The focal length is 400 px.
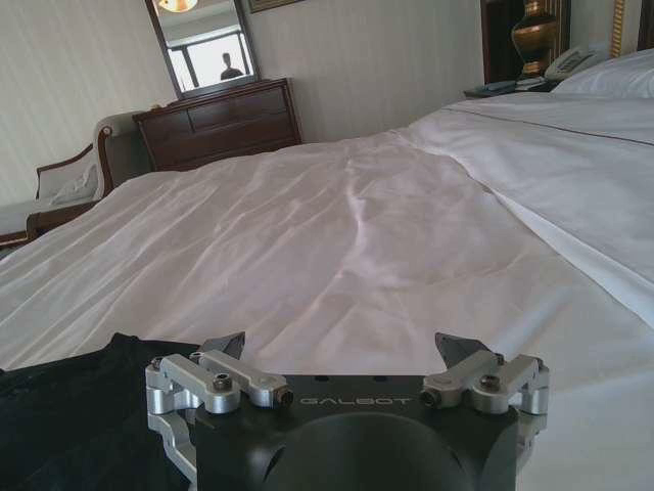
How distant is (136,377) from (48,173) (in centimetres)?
370.6

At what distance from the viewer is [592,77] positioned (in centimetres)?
134.6

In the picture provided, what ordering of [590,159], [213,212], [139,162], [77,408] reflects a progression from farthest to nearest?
[139,162] → [213,212] → [590,159] → [77,408]

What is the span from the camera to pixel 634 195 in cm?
45.3

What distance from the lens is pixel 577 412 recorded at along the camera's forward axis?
0.913 ft

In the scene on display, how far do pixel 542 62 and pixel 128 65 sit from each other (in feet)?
9.691

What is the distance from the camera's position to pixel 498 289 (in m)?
0.413

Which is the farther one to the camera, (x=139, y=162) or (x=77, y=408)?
(x=139, y=162)

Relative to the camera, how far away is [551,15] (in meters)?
1.951

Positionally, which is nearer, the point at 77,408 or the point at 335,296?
the point at 77,408

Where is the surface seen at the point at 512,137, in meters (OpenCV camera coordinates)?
(0.360, -0.211, 0.756)

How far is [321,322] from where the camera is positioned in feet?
1.497

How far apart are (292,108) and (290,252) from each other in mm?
2503

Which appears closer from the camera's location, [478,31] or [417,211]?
[417,211]

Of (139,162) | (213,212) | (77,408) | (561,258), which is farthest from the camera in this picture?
(139,162)

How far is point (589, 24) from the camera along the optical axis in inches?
75.73

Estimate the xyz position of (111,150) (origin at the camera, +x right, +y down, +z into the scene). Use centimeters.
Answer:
(-148.0, -68.9, 279.9)

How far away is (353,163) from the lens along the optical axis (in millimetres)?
1147

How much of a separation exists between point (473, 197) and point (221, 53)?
3.070 m

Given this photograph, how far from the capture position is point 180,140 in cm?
296.5

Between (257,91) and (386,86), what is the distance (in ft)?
3.619

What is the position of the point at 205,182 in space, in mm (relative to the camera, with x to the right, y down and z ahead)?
(-361, -205, 1242)

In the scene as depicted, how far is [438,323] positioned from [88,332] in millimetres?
446
